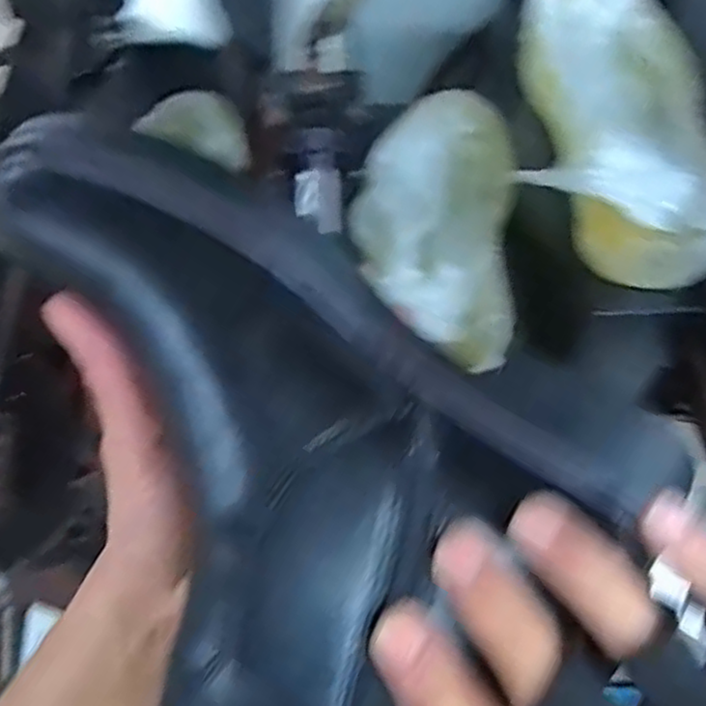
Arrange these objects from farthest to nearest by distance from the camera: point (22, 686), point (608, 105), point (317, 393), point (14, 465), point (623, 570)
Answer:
point (608, 105), point (14, 465), point (22, 686), point (317, 393), point (623, 570)

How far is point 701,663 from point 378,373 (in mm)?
117

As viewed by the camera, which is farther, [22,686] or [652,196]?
[652,196]

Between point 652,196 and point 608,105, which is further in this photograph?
point 608,105

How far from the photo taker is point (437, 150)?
0.662 m

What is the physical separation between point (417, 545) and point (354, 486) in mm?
25

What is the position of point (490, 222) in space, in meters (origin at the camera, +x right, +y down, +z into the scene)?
(0.121, -0.112, 0.640)

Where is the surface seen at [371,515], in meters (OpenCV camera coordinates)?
(0.006, 0.047, 0.210)

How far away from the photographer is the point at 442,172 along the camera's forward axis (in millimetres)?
654

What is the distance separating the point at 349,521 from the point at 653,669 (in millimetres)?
89

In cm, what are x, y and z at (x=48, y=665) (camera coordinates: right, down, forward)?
(-12.7, 13.2, 30.9)

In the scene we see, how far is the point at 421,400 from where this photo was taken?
22.7cm

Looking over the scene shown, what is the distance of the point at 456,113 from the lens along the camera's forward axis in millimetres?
683

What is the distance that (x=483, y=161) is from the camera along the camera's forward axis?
668 mm

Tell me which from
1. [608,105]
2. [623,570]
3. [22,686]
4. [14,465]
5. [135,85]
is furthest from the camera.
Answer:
[135,85]

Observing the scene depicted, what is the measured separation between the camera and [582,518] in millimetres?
195

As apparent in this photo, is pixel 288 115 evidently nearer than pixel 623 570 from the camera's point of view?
No

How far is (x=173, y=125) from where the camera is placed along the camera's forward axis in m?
0.722

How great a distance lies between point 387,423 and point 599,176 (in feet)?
1.166

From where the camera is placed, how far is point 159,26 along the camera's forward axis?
56.4 centimetres

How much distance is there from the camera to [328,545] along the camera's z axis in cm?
20.8

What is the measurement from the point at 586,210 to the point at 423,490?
1.137 feet

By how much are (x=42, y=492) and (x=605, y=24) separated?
1.775ft
